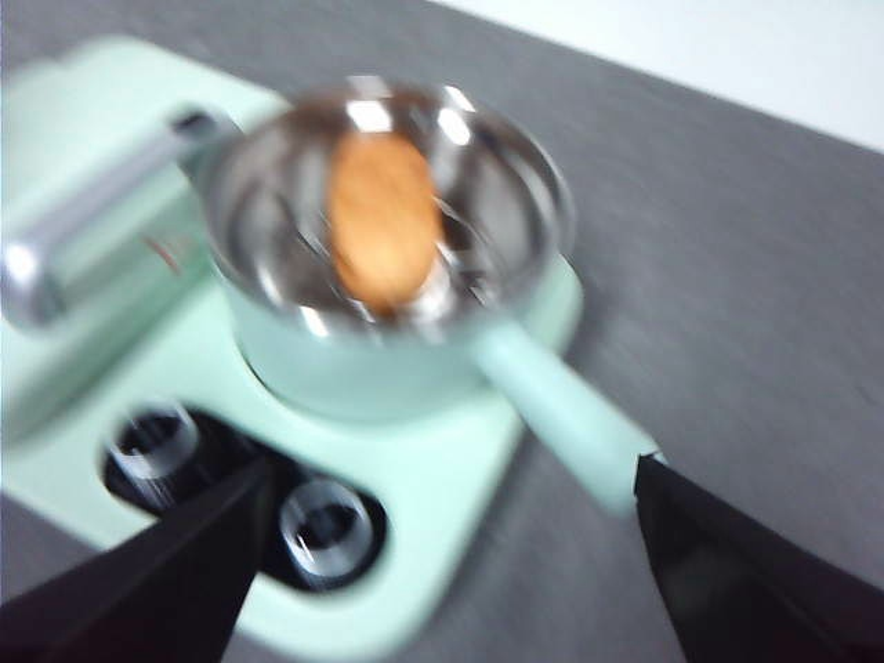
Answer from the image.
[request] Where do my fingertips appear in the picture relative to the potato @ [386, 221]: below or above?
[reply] below
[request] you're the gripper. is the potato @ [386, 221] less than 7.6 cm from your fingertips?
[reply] no
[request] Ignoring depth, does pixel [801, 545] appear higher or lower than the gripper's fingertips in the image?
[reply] lower
